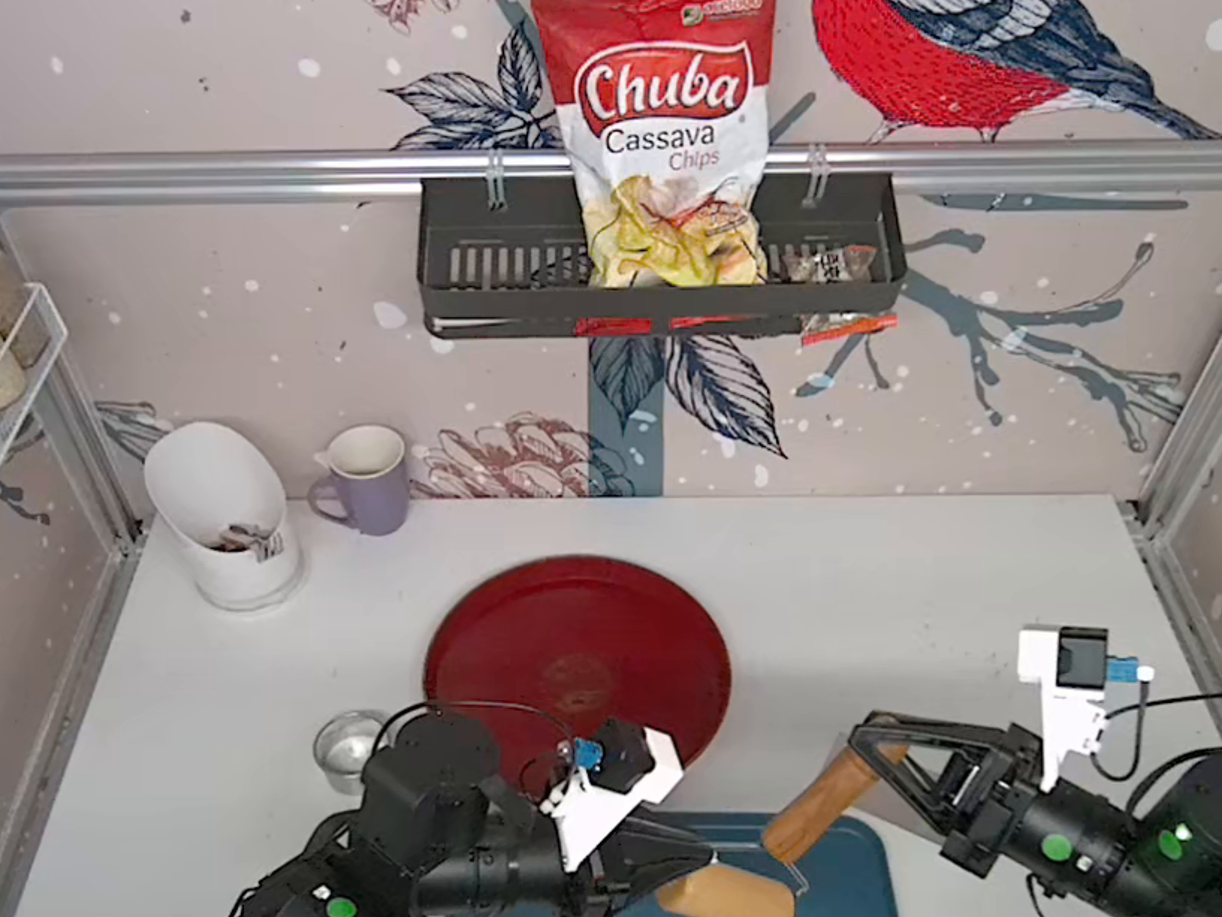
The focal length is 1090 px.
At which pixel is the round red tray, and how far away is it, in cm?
(540, 654), 111.2 cm
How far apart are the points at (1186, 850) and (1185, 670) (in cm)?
63.8
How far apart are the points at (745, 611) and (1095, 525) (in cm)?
42.8
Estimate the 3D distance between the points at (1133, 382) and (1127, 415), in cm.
4.1
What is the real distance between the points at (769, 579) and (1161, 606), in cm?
41.8
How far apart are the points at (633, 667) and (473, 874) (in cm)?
50.3
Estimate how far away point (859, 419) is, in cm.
121.2
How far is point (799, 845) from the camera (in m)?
0.689
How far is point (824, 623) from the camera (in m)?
1.125
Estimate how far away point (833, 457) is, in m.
1.245
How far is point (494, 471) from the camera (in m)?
1.250
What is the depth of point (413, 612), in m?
1.141
